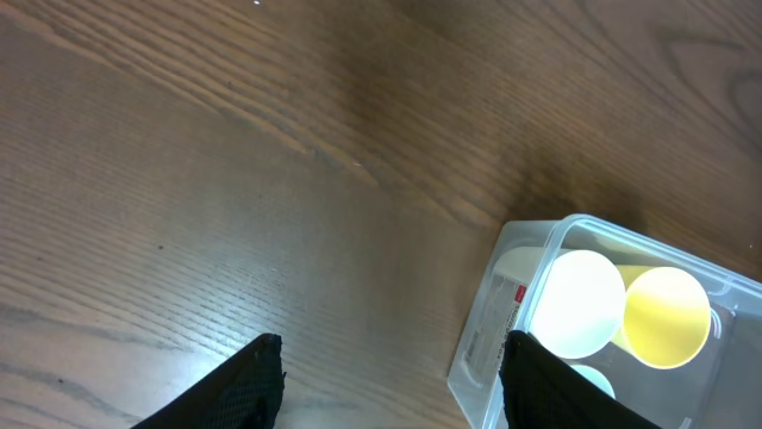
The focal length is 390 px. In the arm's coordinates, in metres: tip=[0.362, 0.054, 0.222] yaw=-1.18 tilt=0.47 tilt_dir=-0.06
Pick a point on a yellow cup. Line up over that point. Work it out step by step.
Yellow cup: at (662, 334)
Where the gripper would land: (321, 246)
Gap right in the image ≈ 0.257 m
Gap up in the image ≈ -0.062 m
Image right, in the arm's axes = (cos(yaw), sin(yaw)) = (cos(-1.18), sin(-1.18)) = (0.381, -0.925)
Image up, in the arm's axes = (-sin(yaw), cos(yaw)) = (0.925, 0.381)
Move = gap right · image right + gap up · image up = 0.257 · (0.381, -0.925) + (-0.062) · (0.925, 0.381) = (0.041, -0.261) m
Target = tip + move = (0.362, 0.054) + (0.041, -0.261) = (0.403, -0.207) m
Distance to move = √(0.041² + (-0.261)²) = 0.264 m
Lined up before moving (within 0.02 m)? 0.264 ≥ 0.02, so no
